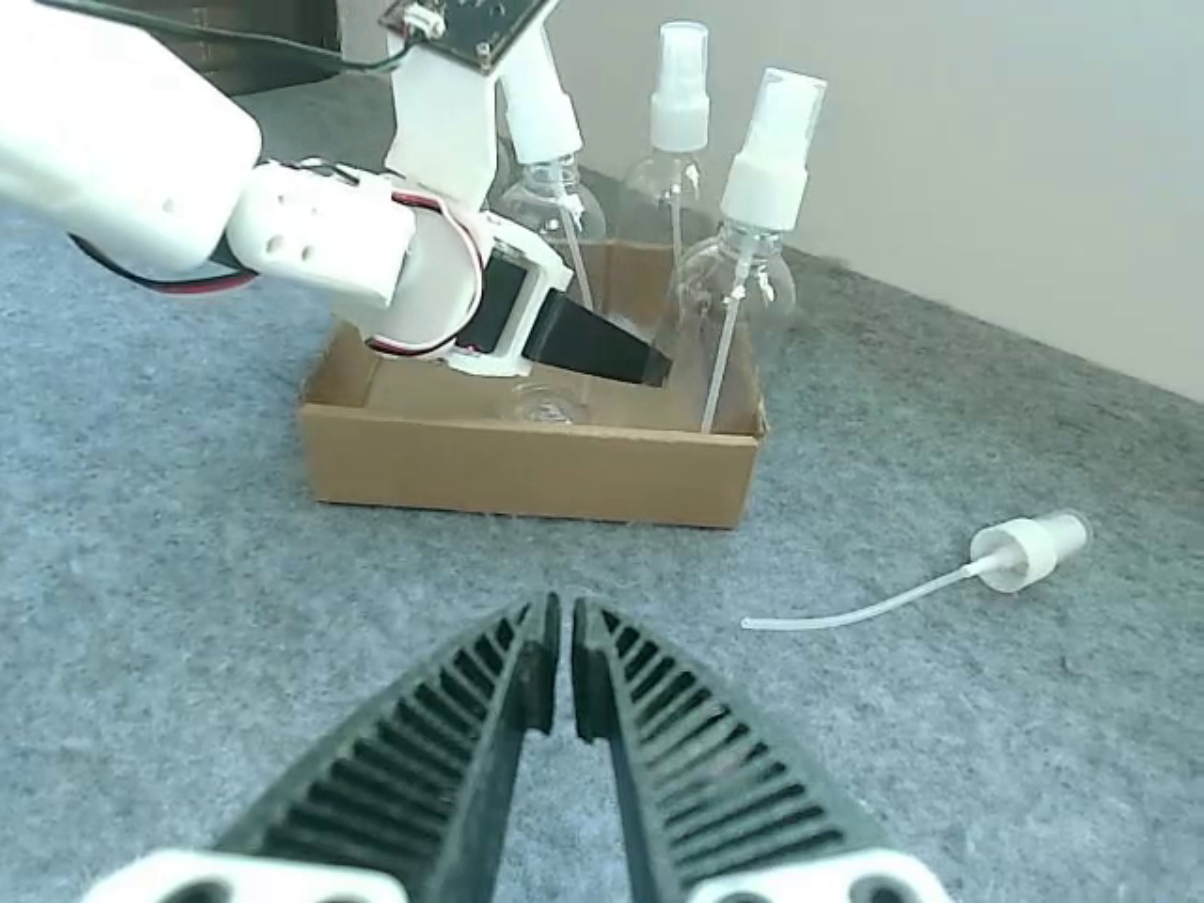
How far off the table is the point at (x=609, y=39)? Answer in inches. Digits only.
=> 3.3
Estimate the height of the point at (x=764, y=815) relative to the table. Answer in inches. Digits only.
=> 5.0
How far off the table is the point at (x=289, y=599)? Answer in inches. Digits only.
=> 0.0
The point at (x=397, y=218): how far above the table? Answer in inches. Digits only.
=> 4.5
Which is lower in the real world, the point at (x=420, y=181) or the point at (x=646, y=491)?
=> point at (x=646, y=491)
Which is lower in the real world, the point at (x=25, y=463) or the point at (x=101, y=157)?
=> point at (x=25, y=463)
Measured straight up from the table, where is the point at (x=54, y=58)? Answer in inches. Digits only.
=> 6.2
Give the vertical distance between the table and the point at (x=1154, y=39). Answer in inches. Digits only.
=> 5.6
